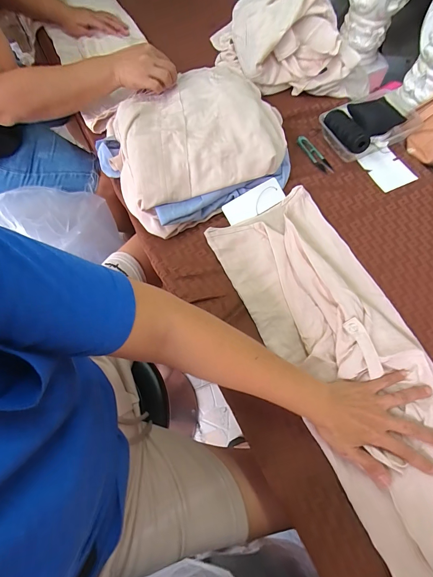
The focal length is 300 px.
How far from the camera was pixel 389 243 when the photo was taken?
0.527 metres

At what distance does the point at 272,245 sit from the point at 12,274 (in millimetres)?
396

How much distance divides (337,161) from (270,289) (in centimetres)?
32.1

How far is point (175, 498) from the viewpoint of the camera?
1.483ft

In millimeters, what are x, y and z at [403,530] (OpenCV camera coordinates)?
(226, 293, 362)

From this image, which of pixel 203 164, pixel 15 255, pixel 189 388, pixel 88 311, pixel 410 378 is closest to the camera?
pixel 15 255

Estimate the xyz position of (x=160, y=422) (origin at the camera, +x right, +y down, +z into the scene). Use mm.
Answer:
(-108, 258, 574)

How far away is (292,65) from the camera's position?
617 millimetres

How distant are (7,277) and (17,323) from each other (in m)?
0.035

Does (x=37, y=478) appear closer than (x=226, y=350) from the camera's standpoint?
Yes

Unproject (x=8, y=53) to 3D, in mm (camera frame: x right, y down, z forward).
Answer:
(-478, -540, 686)

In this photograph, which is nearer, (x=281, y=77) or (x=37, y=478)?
(x=37, y=478)

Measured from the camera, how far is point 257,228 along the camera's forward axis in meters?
0.528

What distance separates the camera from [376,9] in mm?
597

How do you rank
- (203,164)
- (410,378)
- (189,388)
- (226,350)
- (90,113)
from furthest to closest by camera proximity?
(189,388) > (90,113) > (203,164) > (410,378) > (226,350)

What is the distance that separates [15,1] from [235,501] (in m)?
1.168

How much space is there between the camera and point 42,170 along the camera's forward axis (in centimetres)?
79.0

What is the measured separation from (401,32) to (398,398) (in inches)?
46.39

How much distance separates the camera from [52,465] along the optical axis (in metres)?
0.246

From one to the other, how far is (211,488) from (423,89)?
32.60 inches

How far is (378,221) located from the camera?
21.39 inches

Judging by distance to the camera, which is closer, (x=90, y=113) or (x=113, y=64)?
(x=113, y=64)

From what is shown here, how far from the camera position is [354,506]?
1.235 ft
